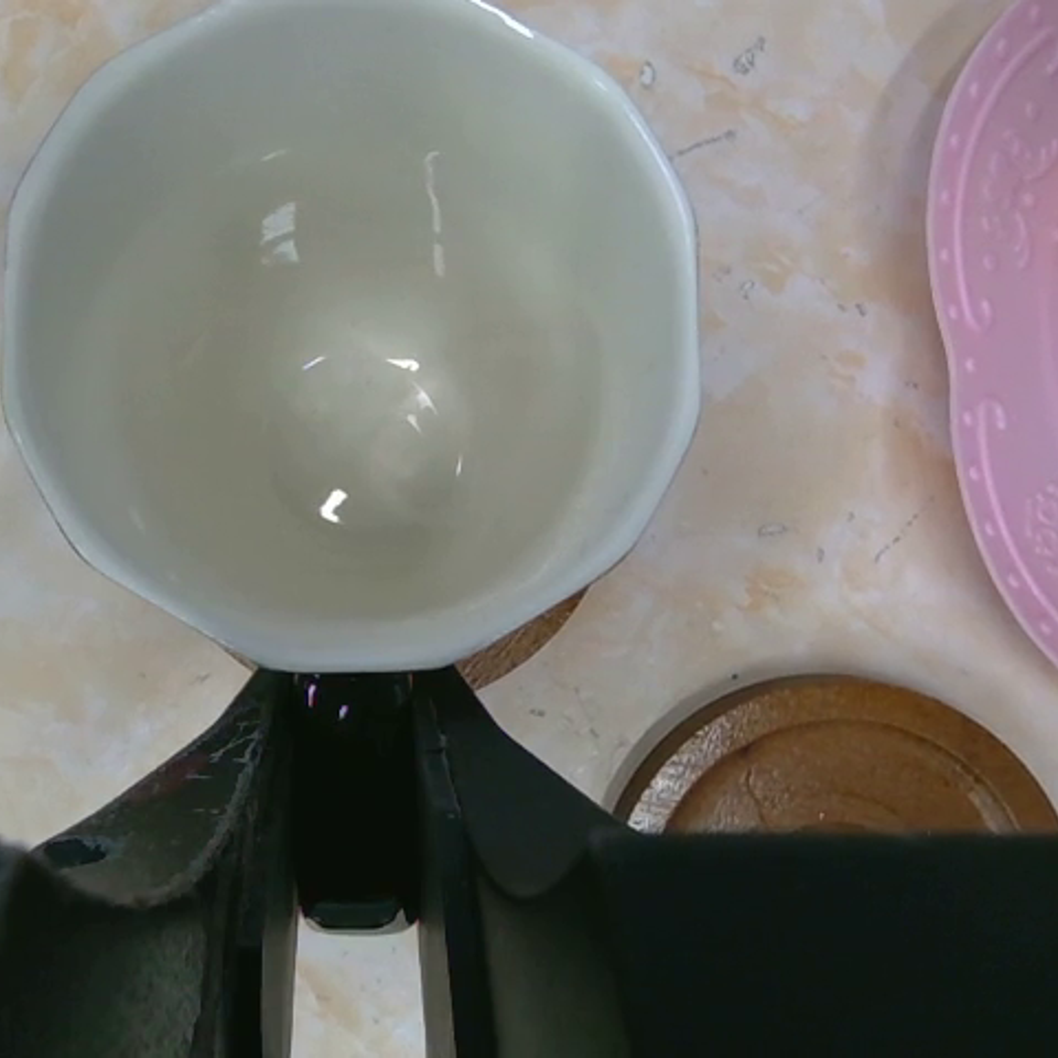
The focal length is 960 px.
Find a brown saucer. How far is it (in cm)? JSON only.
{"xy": [849, 754], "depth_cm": 22.0}
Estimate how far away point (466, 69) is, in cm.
11.4
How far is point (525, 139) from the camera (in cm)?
11.5
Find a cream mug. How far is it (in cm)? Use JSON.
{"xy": [349, 298], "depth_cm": 13.9}
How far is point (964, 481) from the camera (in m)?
0.208
